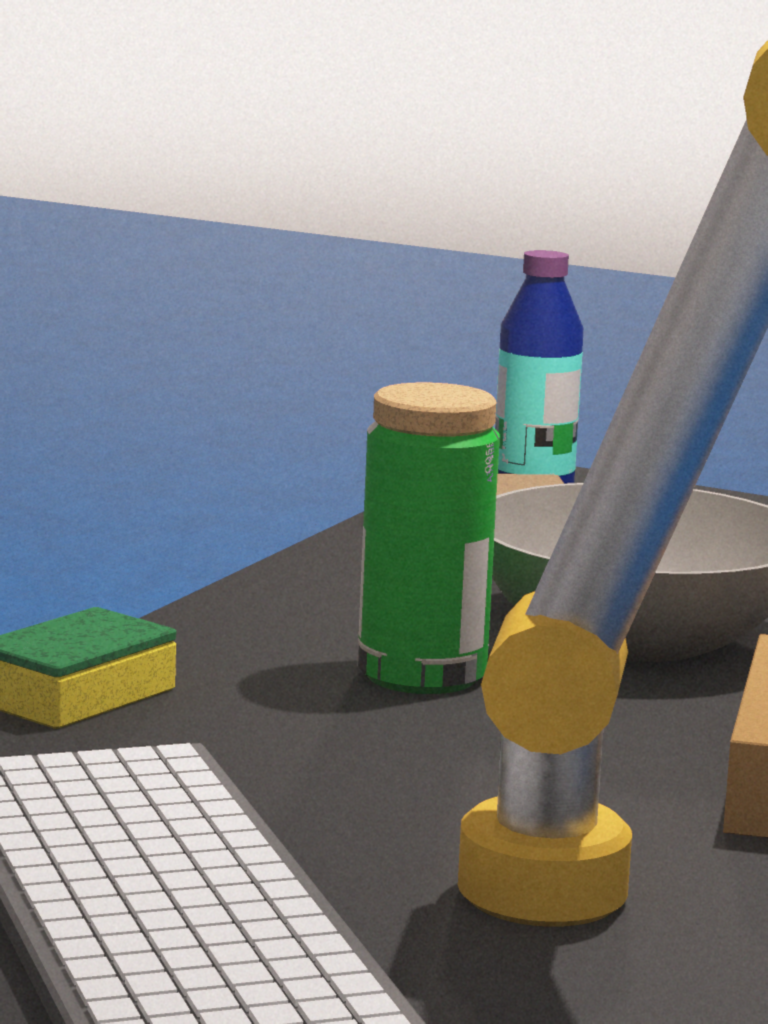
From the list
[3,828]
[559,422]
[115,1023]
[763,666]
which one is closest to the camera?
[115,1023]

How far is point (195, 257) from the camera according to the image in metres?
6.43

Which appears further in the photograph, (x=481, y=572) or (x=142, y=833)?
(x=481, y=572)

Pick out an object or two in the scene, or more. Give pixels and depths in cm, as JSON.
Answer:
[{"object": "sponge", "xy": [84, 666], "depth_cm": 137.4}, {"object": "bottle", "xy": [540, 373], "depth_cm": 183.2}]

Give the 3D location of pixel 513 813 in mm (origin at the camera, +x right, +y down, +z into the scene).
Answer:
(54, 127, 1164)

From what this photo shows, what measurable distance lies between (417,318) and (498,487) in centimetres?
405.6

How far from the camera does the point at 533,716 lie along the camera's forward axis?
1139mm

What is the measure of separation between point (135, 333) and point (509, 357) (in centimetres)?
375.2

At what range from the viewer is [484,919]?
1163mm

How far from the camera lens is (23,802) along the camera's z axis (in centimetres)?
122.4

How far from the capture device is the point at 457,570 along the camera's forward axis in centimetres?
142.6

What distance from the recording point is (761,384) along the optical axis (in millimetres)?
5317

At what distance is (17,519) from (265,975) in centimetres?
312.6

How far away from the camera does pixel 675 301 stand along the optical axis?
3.624 ft

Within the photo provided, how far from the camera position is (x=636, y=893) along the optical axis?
1.20 m

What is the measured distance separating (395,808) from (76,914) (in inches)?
8.64

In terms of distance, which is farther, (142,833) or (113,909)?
(142,833)

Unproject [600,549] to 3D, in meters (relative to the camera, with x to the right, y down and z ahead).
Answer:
(0.088, 0.015, 1.126)
